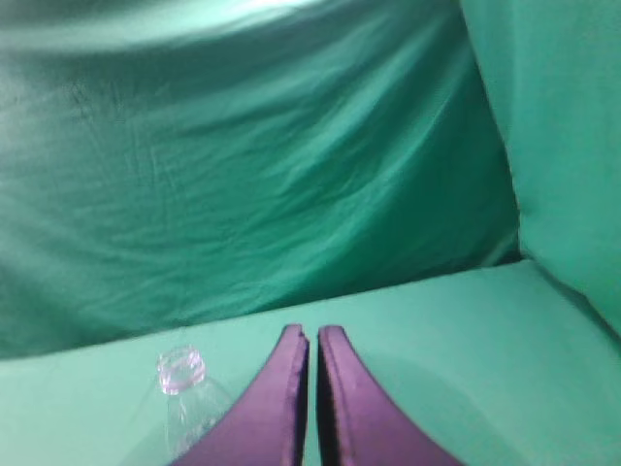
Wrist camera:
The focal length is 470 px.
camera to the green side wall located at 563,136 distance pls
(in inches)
18.1 in

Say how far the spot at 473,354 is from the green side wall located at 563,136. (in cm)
23.2 cm

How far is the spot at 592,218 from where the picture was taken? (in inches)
17.6 in

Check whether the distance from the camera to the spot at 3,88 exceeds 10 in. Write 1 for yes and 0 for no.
1

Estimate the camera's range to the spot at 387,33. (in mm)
615 mm

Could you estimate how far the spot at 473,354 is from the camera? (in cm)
48.8 cm

